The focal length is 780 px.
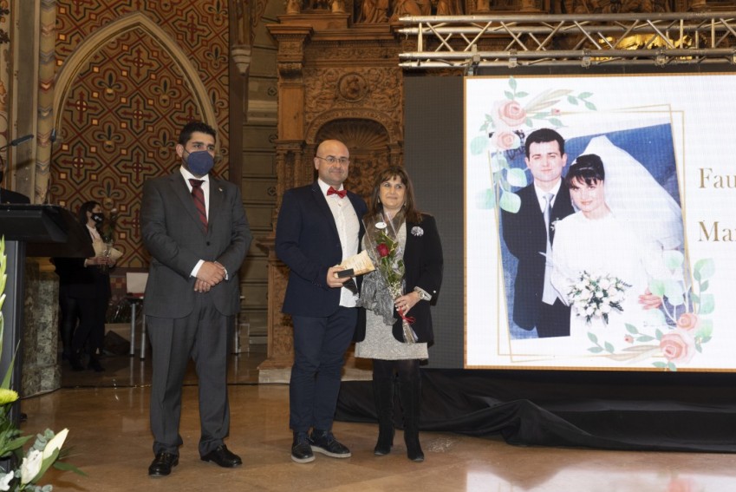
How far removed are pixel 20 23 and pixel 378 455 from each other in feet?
13.2

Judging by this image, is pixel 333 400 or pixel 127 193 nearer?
pixel 333 400

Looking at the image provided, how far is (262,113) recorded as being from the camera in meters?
9.92

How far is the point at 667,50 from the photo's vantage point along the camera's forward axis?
15.2ft

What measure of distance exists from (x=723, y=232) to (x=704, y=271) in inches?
10.2

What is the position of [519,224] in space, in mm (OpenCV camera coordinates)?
(917, -131, 4699)

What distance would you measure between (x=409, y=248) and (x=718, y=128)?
6.99 feet

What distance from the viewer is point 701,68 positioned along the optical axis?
471 cm

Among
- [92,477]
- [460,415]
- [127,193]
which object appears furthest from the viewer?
[127,193]

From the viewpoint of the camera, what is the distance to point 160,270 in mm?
3604

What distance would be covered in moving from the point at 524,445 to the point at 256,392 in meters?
2.50

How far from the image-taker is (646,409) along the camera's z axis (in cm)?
420

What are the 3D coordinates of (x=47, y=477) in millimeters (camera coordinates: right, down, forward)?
(-1393, 1005, 3375)

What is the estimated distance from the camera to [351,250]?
3998mm

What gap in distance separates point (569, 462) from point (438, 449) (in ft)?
2.22

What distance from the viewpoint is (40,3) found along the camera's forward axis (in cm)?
565

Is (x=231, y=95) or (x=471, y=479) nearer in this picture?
(x=471, y=479)

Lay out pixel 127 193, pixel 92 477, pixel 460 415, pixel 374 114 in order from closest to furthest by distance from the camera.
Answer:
pixel 92 477 → pixel 460 415 → pixel 374 114 → pixel 127 193

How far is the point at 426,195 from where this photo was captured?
4.95 meters

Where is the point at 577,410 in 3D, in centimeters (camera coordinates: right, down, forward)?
(115, 90, 426)

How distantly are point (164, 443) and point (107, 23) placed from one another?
7172mm

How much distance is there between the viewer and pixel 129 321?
9086 millimetres

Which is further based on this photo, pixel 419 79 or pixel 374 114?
pixel 374 114
